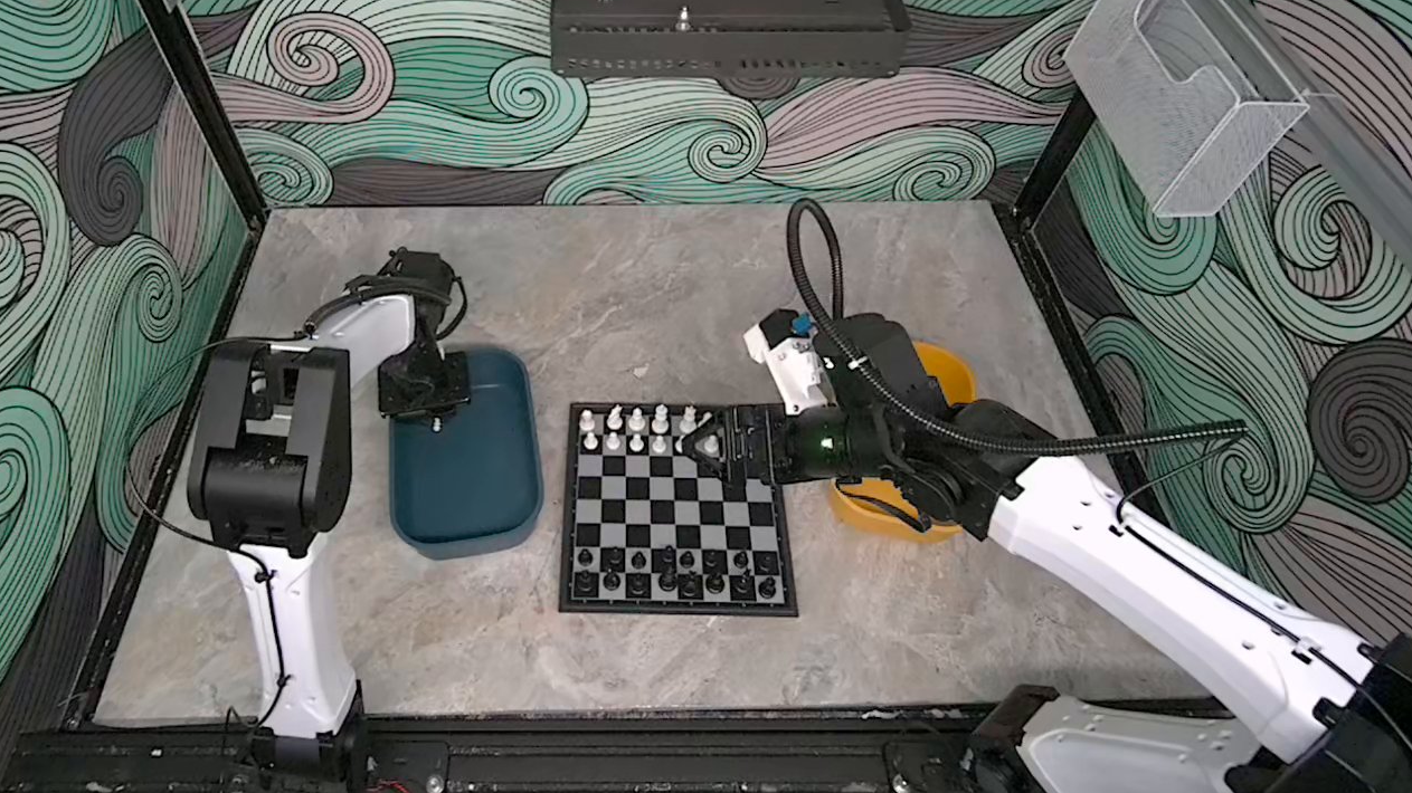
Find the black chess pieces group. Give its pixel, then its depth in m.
(678, 571), 0.861 m
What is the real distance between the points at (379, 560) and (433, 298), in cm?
32.1
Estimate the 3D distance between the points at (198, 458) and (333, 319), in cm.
14.7
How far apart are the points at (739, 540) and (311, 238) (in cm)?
75.6
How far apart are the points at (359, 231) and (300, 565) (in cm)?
73.1
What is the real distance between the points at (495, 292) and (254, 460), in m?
0.618
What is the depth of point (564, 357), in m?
1.076
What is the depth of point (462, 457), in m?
0.976
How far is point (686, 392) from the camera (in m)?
1.039
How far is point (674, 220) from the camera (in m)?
1.242
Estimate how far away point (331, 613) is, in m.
0.636
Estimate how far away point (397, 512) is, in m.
0.857
